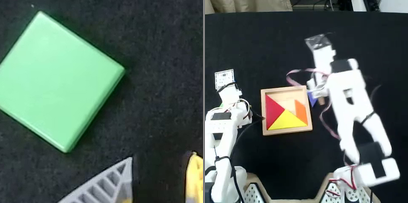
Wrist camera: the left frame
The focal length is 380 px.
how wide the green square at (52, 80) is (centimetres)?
3.5
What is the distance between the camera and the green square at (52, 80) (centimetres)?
12.7
